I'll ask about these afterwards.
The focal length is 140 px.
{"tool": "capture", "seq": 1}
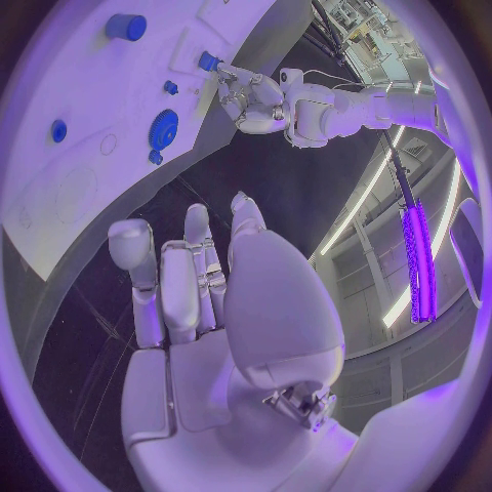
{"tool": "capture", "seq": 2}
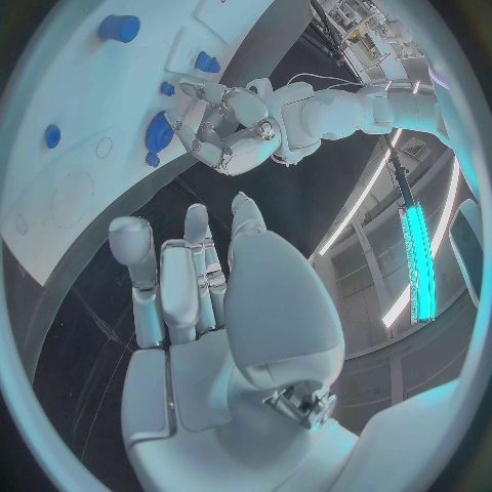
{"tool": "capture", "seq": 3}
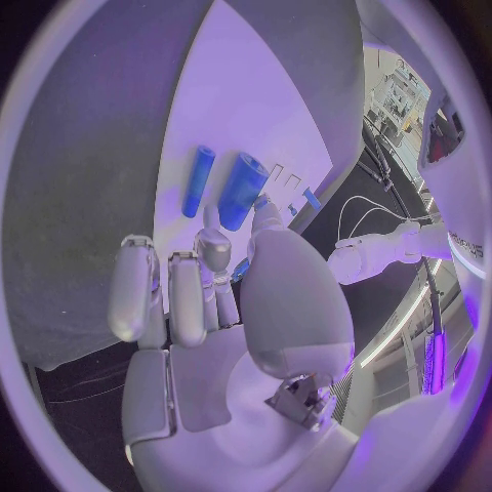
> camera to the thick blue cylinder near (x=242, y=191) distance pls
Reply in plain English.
Roughly 5 inches.
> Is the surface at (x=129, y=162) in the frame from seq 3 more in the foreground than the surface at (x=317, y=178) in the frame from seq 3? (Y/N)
Y
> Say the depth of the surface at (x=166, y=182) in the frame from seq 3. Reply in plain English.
Depth: 4 inches.
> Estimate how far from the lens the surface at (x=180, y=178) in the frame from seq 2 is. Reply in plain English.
I'd say 36 inches.
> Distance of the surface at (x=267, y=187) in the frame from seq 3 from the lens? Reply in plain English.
I'd estimate 7 inches.
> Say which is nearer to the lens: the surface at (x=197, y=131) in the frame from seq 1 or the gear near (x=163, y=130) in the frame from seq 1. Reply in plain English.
The gear near (x=163, y=130) in the frame from seq 1 is closest.
